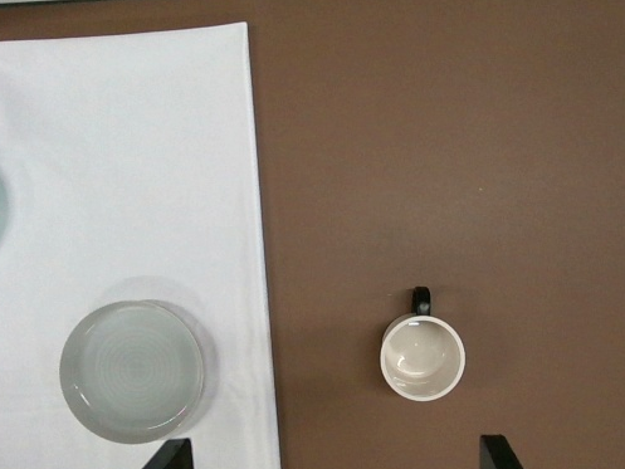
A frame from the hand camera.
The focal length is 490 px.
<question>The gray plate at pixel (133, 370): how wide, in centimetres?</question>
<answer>about 18.8 centimetres</answer>
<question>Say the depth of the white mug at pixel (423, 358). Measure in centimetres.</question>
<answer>about 61.9 centimetres</answer>
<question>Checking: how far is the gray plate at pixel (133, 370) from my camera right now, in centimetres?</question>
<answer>about 62.4 centimetres</answer>
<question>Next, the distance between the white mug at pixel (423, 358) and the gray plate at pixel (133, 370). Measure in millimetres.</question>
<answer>about 372 millimetres</answer>
